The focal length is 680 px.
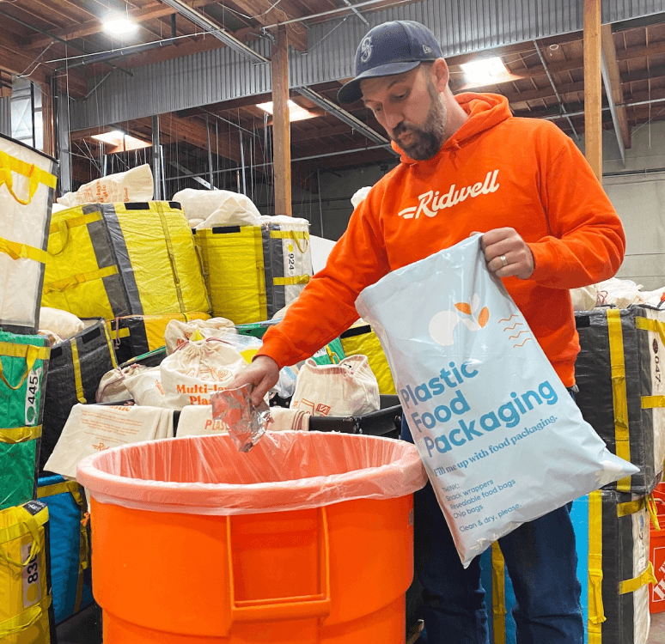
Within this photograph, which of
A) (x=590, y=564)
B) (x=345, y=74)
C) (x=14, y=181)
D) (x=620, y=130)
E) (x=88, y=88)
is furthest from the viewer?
(x=620, y=130)

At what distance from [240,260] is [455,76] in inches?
210

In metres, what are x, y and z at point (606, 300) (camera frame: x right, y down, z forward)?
(1.38, -0.11, 3.43)

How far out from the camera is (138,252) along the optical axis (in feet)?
11.3

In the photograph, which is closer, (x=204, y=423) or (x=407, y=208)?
(x=407, y=208)

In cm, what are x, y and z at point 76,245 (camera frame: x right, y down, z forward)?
(-128, -38, 337)

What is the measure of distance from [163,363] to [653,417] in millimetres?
1702

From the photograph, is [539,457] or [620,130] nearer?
[539,457]

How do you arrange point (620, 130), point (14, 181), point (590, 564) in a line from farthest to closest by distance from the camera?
point (620, 130) → point (590, 564) → point (14, 181)

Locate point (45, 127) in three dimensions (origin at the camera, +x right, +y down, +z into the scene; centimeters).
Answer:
(-325, -221, 768)

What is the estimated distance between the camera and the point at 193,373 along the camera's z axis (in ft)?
7.95

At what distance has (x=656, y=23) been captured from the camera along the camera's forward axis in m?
6.20

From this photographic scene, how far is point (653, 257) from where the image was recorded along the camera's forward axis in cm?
1174

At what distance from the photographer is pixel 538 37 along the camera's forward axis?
6059mm

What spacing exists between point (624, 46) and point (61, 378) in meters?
7.52

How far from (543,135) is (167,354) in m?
2.07

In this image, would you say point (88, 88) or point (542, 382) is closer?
point (542, 382)

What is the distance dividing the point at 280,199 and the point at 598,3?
3082mm

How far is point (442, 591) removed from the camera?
4.79ft

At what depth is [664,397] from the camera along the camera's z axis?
2314mm

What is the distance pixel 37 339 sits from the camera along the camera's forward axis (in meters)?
1.98

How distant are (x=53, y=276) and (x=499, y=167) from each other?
266cm

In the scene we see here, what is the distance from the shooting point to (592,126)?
483 centimetres
